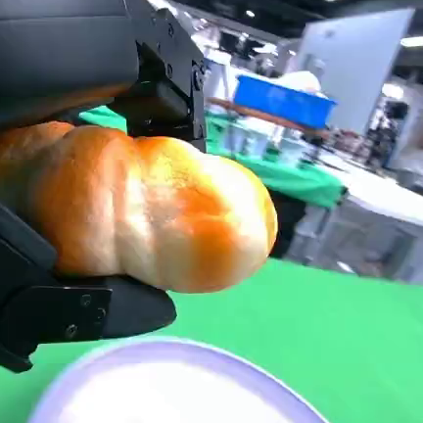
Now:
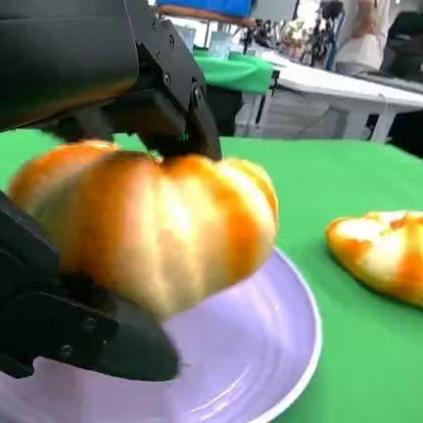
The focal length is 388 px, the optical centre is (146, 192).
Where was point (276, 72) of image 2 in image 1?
[344, 189]
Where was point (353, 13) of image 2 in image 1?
out of view
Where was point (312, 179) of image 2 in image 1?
[386, 340]
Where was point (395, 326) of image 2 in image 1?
out of view
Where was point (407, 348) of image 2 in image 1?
out of view
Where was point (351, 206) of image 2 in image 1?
out of view
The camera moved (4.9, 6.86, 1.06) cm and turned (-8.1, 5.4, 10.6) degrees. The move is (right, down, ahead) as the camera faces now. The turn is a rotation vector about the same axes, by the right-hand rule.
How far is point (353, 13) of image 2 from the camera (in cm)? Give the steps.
Same point in image 1: out of view, so can't triangulate
Depth by eye ≈ 197.4 cm
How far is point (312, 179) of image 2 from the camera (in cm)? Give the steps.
Same point in image 1: (386, 340)
Lens distortion: too large to triangulate
Depth by eye ≈ 44.6 cm
